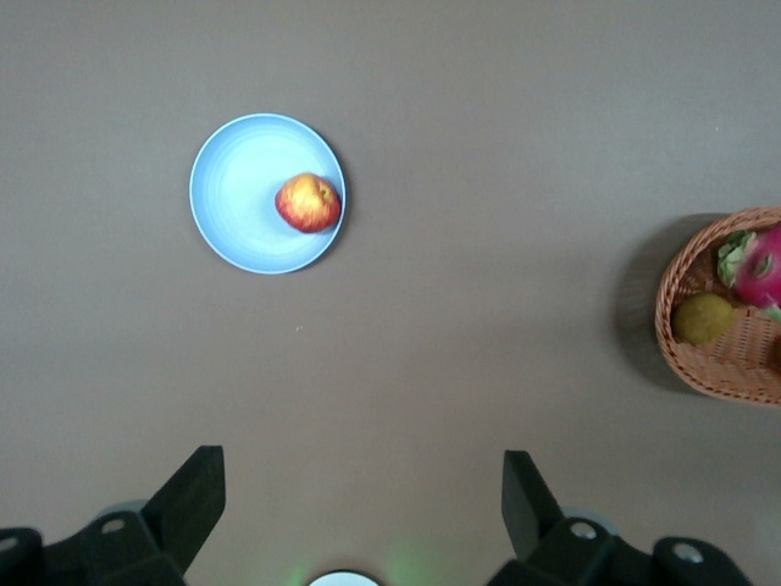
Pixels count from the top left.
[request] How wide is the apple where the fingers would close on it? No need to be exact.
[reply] Approx. 71 millimetres.
